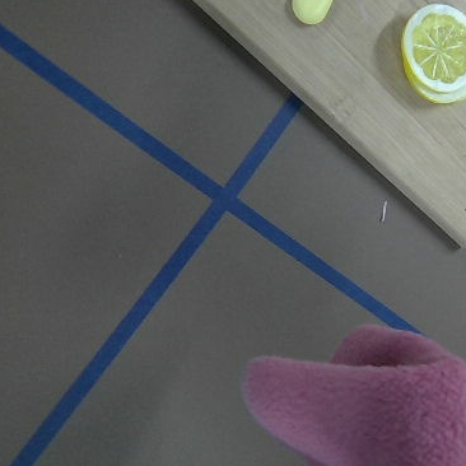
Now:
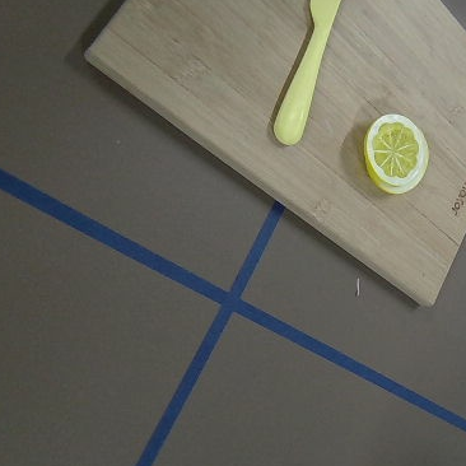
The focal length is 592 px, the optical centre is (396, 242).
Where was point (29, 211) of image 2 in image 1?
[1, 56]
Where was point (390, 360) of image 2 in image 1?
[414, 305]
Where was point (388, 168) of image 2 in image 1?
[431, 69]
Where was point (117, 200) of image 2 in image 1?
[102, 60]
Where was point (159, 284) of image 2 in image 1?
[141, 162]
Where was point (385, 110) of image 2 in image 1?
[436, 2]
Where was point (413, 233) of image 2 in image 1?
[458, 158]
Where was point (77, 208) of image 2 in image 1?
[54, 60]
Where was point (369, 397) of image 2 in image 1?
hidden
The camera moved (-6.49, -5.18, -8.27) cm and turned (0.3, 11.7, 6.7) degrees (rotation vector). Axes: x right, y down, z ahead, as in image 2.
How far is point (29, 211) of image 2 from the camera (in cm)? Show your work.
Match in image 1: (1, 56)
Lens distortion: small
Without the rotation = (1, 56) rotated by (-0.3, -11.7, -6.7) degrees = (-228, 89)
Parallax in x = -228 - 29 = -257 px
Pixels from centre = -228 - 396 = -624 px
Depth = (focal length * move right - pixels from centre * move ahead) / parallax = (592 * (-6.49) - (-624) * (-8.27)) / (-257) = (-3842.08 - 5160.48) / (-257) = -9002.56 / (-257) = 35.0 cm
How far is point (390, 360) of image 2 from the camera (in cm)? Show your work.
Match in image 1: (414, 305)
Lens distortion: small
Without the rotation = (414, 305) rotated by (-0.3, -11.7, -6.7) degrees = (300, 314)
Parallax in x = 300 - 390 = -90 px
Pixels from centre = 300 - 396 = -96 px
Depth = (focal length * move right - pixels from centre * move ahead) / parallax = (592 * (-6.49) - (-96) * (-8.27)) / (-90) = (-3842.08 - 793.92) / (-90) = -4636 / (-90) = 51.5 cm
